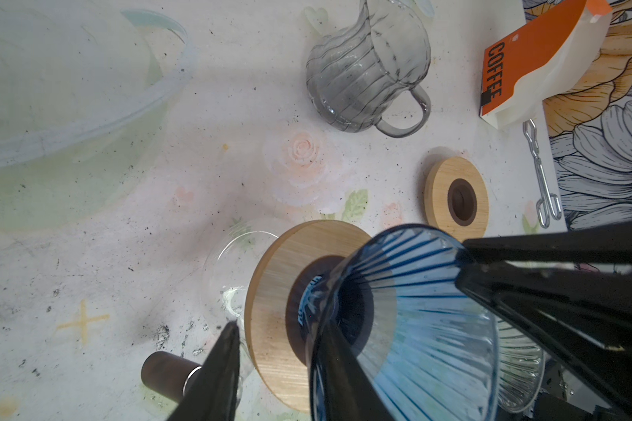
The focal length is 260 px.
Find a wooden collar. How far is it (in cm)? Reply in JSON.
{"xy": [280, 287], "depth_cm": 13.9}
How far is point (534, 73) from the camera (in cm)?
36.8
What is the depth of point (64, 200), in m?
0.203
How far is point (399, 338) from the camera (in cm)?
13.6
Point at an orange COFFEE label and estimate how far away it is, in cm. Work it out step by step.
Pixel: (541, 54)
Edges: (523, 26), (565, 91)
Apparent size = √((565 - 523)² + (91 - 26)²) = 77 px
True size ≈ 11.2 cm
Depth = focal length · true size / apparent size = 260 · 11.2 / 77 = 37.8 cm
